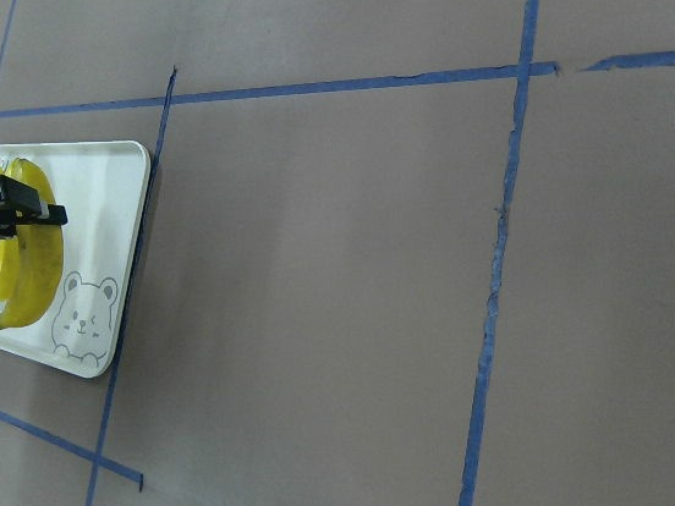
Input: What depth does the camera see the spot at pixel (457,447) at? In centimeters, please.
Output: 40.5
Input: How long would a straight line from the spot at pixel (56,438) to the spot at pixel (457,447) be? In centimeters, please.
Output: 47.6
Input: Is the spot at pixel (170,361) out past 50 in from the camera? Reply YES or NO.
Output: NO.
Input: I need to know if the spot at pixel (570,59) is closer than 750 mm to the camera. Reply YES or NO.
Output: YES.
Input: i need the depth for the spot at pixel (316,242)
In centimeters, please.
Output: 50.1
